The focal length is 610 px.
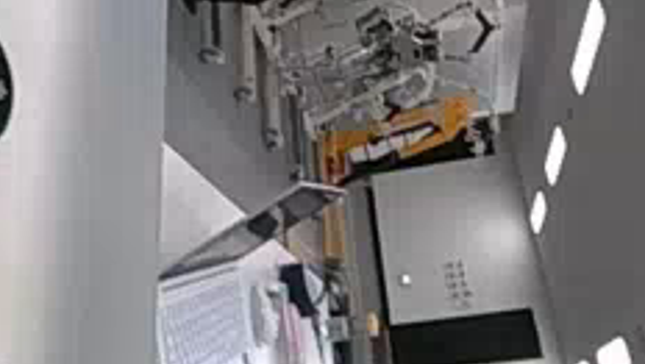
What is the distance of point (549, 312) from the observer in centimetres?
817.6

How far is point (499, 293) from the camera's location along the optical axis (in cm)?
817.1

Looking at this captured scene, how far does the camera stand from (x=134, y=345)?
1.116 ft

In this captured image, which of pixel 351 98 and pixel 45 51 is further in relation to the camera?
pixel 351 98

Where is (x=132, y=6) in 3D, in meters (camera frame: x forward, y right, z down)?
(0.431, -0.140, -0.129)

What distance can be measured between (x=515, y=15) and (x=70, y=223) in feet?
21.861

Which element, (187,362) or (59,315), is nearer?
(59,315)

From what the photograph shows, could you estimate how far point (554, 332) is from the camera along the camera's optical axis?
26.705ft

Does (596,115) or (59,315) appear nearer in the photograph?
(59,315)

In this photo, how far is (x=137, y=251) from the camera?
1.190 ft

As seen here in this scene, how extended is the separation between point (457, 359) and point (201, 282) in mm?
7828

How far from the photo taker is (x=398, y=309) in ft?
27.124

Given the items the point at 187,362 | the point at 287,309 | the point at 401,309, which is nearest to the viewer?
the point at 187,362

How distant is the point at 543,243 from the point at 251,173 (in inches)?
218.60

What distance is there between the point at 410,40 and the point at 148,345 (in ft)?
12.028

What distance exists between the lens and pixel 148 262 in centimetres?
35.8

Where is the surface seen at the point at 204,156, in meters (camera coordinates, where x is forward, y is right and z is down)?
(3.105, -0.616, -0.132)

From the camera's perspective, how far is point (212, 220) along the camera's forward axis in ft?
3.342

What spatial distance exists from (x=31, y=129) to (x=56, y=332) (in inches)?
5.20

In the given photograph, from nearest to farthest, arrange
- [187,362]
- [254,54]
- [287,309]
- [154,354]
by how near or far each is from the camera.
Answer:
[154,354]
[187,362]
[287,309]
[254,54]

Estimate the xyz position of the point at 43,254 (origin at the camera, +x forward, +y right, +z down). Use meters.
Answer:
(0.374, -0.176, 0.045)

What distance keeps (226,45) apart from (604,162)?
369.0 cm

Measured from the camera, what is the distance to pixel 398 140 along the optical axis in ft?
20.051
